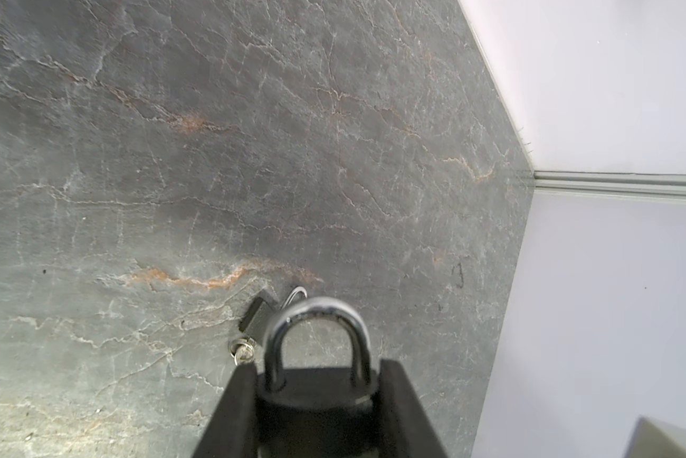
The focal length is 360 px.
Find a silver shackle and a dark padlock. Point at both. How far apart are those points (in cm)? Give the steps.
Silver shackle: at (313, 308), depth ≈ 8.6 cm
Dark padlock: at (316, 404), depth ≈ 7.9 cm
Difference in the image plane ≈ 1.8 cm
Depth difference = 8.6 − 7.9 = 0.7 cm
Total distance = √(difference in the image plane² + depth difference²) = √(1.8² + 0.7²) = 1.9 cm
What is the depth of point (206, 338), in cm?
26.6
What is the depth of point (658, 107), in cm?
55.4
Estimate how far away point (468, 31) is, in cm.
52.2
